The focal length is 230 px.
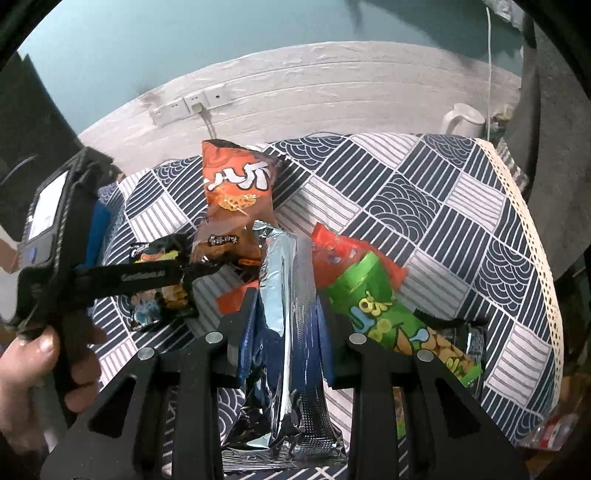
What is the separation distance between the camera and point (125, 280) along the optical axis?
11.8 centimetres

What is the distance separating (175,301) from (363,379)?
7.60 inches

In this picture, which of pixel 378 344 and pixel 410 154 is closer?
pixel 378 344

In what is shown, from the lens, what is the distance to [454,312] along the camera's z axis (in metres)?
0.166

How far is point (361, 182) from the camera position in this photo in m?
0.253

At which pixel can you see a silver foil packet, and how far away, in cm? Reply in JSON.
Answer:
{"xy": [288, 288], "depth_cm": 10.8}

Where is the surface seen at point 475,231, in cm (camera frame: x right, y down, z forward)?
(21.4, -0.9, 19.1)

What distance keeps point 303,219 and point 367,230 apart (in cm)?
7.0

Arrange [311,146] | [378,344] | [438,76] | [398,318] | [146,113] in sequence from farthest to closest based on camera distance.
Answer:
[146,113] → [438,76] → [311,146] → [398,318] → [378,344]

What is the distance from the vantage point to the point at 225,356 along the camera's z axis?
0.071 metres

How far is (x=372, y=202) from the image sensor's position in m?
0.242

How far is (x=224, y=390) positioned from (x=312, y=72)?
2.577ft

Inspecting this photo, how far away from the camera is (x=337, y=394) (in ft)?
0.501

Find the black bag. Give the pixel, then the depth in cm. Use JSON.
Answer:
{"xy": [174, 300], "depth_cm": 19.8}

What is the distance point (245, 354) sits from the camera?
0.073m

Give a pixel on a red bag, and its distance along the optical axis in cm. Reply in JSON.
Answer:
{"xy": [344, 254], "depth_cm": 18.8}

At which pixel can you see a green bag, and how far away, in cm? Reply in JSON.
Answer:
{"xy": [384, 314], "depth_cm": 12.9}

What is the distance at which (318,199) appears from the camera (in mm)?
254

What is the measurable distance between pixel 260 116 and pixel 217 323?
741mm

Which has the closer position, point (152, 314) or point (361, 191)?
point (152, 314)

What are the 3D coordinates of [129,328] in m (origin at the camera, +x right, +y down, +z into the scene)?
(-0.179, 0.101, 0.202)
